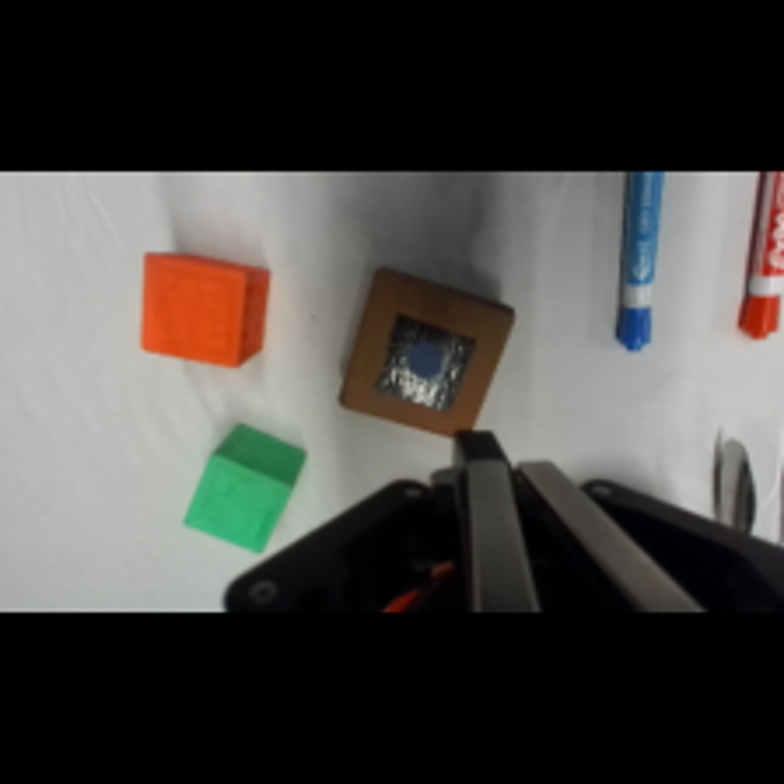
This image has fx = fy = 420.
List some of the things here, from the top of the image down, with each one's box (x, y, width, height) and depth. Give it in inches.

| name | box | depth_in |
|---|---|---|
| blue marker | [616, 172, 49, 182] | 10.2 |
| orange cube | [144, 256, 126, 112] | 9.5 |
| brown square block | [340, 270, 174, 168] | 10.4 |
| silver metal object | [378, 315, 98, 98] | 10.6 |
| green cube | [186, 427, 122, 126] | 10.8 |
| silver metal object | [714, 441, 42, 95] | 12.7 |

